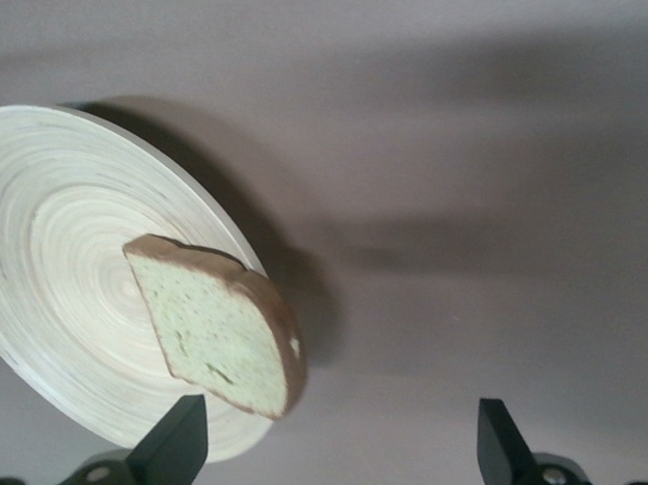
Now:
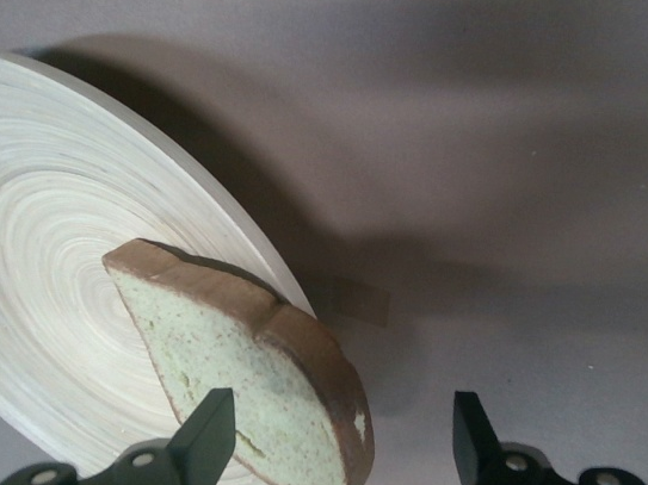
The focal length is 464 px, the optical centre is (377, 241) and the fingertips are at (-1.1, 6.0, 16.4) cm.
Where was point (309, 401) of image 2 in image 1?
[262, 329]
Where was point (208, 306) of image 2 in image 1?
[198, 272]
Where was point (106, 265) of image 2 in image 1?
[125, 251]
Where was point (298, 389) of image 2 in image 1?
[255, 320]
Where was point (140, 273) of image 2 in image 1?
[150, 254]
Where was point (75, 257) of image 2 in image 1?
[97, 250]
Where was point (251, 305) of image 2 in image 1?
[227, 270]
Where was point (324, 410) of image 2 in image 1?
[271, 333]
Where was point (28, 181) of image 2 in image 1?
[69, 193]
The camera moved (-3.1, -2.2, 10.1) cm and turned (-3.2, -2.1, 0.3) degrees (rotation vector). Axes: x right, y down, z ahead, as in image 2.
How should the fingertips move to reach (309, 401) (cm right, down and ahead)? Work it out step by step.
In image 1: (262, 329)
Lens distortion: small
With the camera's turn undone = (262, 329) rotated by (3.2, 2.1, -0.3) degrees = (281, 302)
Disparity in y = 302 − 401 = -99 px
Pixels from centre = 302 − 241 = 61 px
Depth = (focal length × move down − pixels from centre × move ahead) / disparity = (464 × (-2.2) − 61 × 10.1) / (-99) = (-1020.8 − 616.1) / (-99) = -1636.9 / (-99) = 16.5 cm
Right of the camera = (x − centre x) × depth / focal length = (309 − 377) × 16.5 / 464 = -2.4 cm
Down from the camera = (y − centre y) × depth / focal length = (401 − 241) × 16.5 / 464 = 5.7 cm
Offset = (right, down, depth) − fingertips = (-2.4, 5.7, 16.5) − (-1.1, 6.0, 16.4) = (-1.3, -0.3, 0.1) cm
Between the fingers? yes
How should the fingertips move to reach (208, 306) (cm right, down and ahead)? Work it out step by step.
In image 1: (198, 272)
Lens distortion: small
With the camera's turn undone = (198, 272) rotated by (3.2, 2.1, -0.3) degrees = (218, 247)
Disparity in y = 247 − 306 = -59 px
Pixels from centre = 247 − 241 = 6 px
Depth = (focal length × move down − pixels from centre × move ahead) / disparity = (464 × (-2.2) − 6 × 10.1) / (-59) = (-1020.8 − 60.6) / (-59) = -1081.4 / (-59) = 18.3 cm
Right of the camera = (x − centre x) × depth / focal length = (208 − 377) × 18.3 / 464 = -6.7 cm
Down from the camera = (y − centre y) × depth / focal length = (306 − 241) × 18.3 / 464 = 2.6 cm
Offset = (right, down, depth) − fingertips = (-6.7, 2.6, 18.3) − (-1.1, 6.0, 16.4) = (-5.6, -3.4, 1.9) cm
Between the fingers? no
